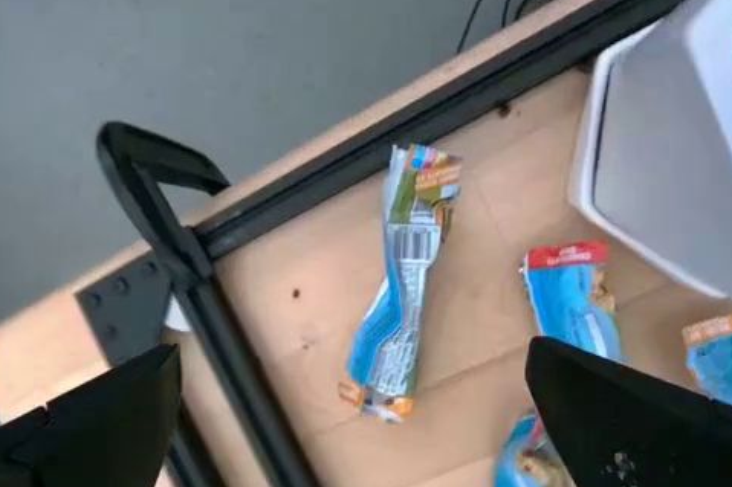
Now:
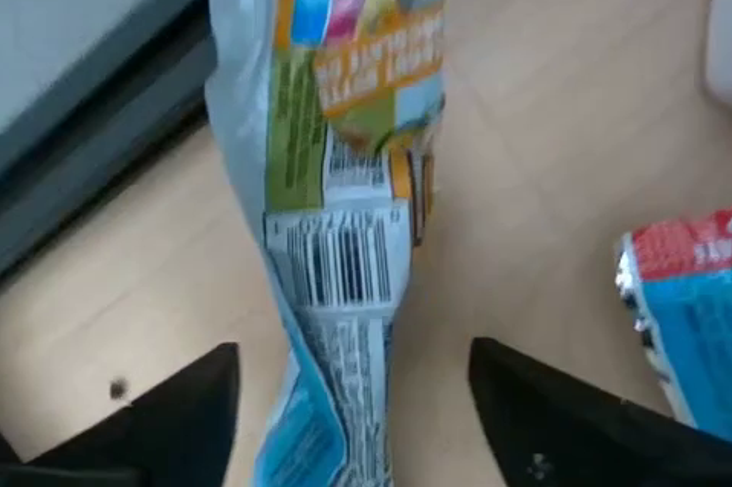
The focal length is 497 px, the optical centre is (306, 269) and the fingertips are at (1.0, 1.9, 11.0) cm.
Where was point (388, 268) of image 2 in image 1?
[430, 248]
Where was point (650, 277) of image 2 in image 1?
[531, 268]
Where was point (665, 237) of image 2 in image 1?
[540, 253]
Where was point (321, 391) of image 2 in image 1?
[397, 292]
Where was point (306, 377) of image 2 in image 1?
[391, 286]
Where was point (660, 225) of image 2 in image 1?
[539, 248]
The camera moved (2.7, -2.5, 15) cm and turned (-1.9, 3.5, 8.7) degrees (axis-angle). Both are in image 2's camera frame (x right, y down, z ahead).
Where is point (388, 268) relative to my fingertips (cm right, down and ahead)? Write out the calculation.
In image 1: (430, 248)
Lens distortion: small
With the camera's turn undone = (430, 248) rotated by (1.9, -3.5, -8.7) degrees = (393, 216)
Disparity in y = 216 − 268 = -52 px
Pixels from centre = 216 − 269 = -53 px
Depth = (focal length × move down − pixels from centre × move ahead) / disparity = (497 × (-2.5) − (-53) × 15) / (-52) = (-1242.5 − (-795)) / (-52) = -447.5 / (-52) = 8.6 cm
Right of the camera = (x − centre x) × depth / focal length = (388 − 306) × 8.6 / 497 = 1.4 cm
Down from the camera = (y − centre y) × depth / focal length = (268 − 269) × 8.6 / 497 = 0.0 cm
From the fingertips = (right, down, depth) − fingertips = (1.4, 0.0, 8.6) − (1.0, 1.9, 11.0) = (0.4, -1.9, -2.4) cm
Would closing now pinch that exact spot? no
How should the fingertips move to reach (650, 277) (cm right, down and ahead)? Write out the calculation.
In image 1: (531, 268)
Lens distortion: small
With the camera's turn undone = (531, 268) rotated by (1.9, -3.5, -8.7) degrees = (492, 221)
Disparity in x = 492 − 650 = -158 px
Pixels from centre = 492 − 306 = 186 px
Depth = (focal length × move right − pixels from centre × move ahead) / disparity = (497 × 2.7 − 186 × 15) / (-158) = (1341.9 − 2790) / (-158) = -1448.1 / (-158) = 9.2 cm
Right of the camera = (x − centre x) × depth / focal length = (650 − 306) × 9.2 / 497 = 6.4 cm
Down from the camera = (y − centre y) × depth / focal length = (277 − 269) × 9.2 / 497 = 0.1 cm
From the fingertips = (right, down, depth) − fingertips = (6.4, 0.1, 9.2) − (1.0, 1.9, 11.0) = (5.4, -1.8, -1.8) cm
Would closing now pinch that exact spot? no
